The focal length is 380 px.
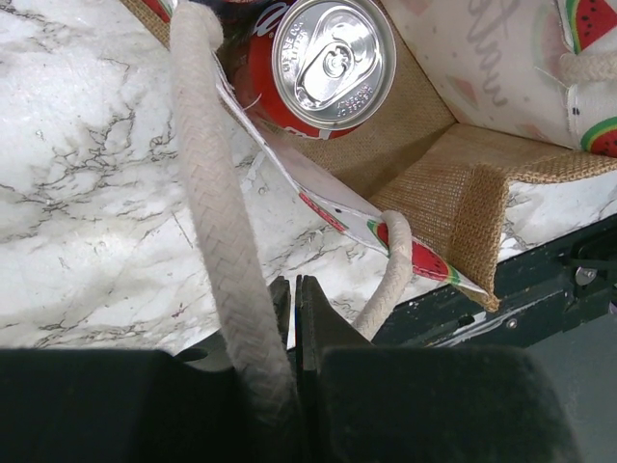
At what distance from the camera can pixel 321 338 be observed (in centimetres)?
8.5

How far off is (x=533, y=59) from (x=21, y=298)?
34.8cm

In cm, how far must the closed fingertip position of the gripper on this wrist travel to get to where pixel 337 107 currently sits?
7.6

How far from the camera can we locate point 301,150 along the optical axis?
0.908 ft

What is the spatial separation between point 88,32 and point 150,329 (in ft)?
0.68

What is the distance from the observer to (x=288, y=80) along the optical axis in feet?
0.49

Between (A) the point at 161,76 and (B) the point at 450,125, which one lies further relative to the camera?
(B) the point at 450,125

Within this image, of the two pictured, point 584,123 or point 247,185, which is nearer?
point 584,123

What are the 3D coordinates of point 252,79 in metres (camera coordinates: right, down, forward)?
(-0.025, -0.066, 0.157)

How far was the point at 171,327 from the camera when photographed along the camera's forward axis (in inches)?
11.78

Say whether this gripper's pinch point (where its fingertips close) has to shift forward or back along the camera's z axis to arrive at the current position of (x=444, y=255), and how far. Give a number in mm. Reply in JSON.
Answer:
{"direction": "forward", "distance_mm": 43}

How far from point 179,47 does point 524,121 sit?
0.20 metres

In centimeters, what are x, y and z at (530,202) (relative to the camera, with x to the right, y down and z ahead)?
(20.9, -3.3, 35.8)

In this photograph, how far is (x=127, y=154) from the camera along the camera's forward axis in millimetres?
247

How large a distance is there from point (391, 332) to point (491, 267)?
217 millimetres

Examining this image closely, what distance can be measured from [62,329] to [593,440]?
2.240 ft

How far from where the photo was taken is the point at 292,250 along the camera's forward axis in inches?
12.04

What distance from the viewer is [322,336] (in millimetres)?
86

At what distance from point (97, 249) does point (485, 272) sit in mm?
247

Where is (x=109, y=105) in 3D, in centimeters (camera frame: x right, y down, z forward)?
(-12.7, -8.2, 23.5)

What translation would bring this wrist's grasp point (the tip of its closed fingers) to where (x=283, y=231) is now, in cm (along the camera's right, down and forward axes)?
(-1.5, -2.3, 14.9)

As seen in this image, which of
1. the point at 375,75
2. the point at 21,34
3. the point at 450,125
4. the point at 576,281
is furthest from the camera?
the point at 576,281

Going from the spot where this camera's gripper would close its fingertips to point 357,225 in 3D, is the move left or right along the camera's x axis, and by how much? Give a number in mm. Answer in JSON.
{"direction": "right", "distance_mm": 27}

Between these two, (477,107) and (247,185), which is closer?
(477,107)

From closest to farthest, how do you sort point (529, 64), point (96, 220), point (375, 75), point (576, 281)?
point (375, 75), point (529, 64), point (96, 220), point (576, 281)

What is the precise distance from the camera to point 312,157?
0.28 m

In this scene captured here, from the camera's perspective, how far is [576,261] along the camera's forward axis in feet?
1.29
